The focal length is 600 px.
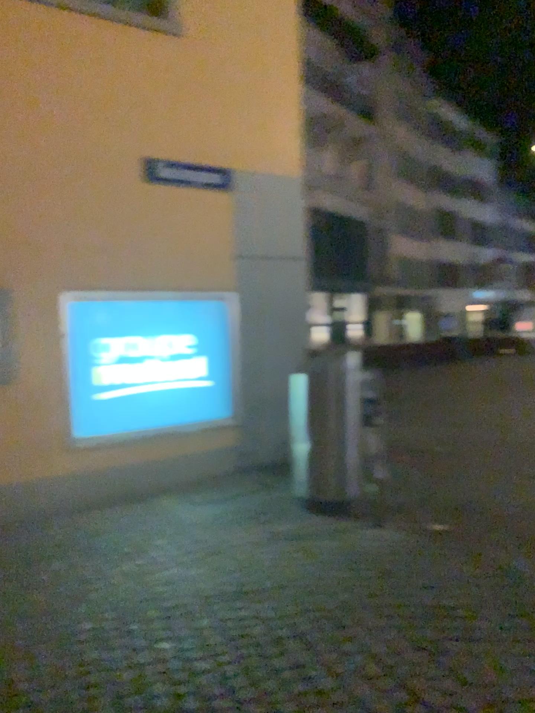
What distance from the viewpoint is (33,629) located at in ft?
9.93

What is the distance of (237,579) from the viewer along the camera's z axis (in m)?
3.48

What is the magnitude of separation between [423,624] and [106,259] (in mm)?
3586

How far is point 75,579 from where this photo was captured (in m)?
3.56

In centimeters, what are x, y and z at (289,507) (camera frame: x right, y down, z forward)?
(18, 124, 472)

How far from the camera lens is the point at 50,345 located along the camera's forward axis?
186 inches

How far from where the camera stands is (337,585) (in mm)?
3365

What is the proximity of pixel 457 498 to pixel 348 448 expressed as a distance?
97 cm

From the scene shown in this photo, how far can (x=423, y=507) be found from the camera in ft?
15.1

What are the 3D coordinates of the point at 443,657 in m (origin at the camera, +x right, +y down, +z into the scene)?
(0.78, 1.36, 2.64)

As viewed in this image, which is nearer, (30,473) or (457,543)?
(457,543)

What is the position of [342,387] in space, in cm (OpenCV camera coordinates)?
(58, 29, 459)

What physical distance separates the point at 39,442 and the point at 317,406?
219 cm

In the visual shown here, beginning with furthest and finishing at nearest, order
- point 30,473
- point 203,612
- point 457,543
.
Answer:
point 30,473 > point 457,543 > point 203,612

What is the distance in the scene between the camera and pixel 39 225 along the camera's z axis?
466 centimetres

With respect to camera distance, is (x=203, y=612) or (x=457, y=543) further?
(x=457, y=543)

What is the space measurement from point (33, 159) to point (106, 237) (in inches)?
31.2

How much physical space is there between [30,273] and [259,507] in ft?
8.30

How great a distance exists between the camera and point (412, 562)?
12.0 feet

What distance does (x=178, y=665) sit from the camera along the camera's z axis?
2.67m

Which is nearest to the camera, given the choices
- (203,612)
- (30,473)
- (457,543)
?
(203,612)

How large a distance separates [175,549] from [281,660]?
1.44 meters
